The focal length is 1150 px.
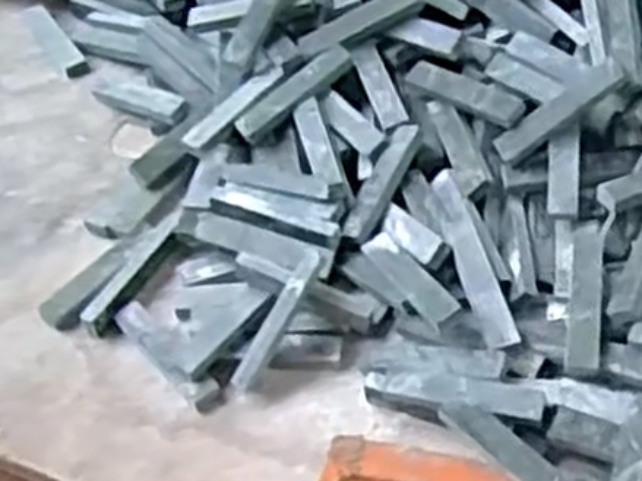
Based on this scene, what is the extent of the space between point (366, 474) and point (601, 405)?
92 mm

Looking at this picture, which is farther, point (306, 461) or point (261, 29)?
point (261, 29)

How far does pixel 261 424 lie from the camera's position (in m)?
0.462

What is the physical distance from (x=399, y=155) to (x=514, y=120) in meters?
0.052

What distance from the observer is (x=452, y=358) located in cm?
45.2

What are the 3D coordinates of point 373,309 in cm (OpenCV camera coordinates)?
(2.2, 2.9, 47.9)

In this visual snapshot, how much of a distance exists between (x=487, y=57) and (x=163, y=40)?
16.3cm

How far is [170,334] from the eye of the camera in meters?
0.486

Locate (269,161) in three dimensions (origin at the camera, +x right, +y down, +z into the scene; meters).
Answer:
(-0.023, -0.036, 0.527)

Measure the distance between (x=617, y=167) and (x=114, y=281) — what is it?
222 mm

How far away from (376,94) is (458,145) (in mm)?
48

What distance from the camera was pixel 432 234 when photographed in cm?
47.9

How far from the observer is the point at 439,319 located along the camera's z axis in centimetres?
45.0

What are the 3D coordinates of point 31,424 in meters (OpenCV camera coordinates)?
(-0.115, 0.074, 0.470)

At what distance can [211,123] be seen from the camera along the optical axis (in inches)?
20.97

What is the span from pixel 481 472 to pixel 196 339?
0.432 ft

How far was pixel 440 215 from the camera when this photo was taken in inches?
19.50

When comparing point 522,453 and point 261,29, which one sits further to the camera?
point 261,29

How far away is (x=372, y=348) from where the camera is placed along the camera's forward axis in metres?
0.474

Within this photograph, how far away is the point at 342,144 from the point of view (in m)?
0.520
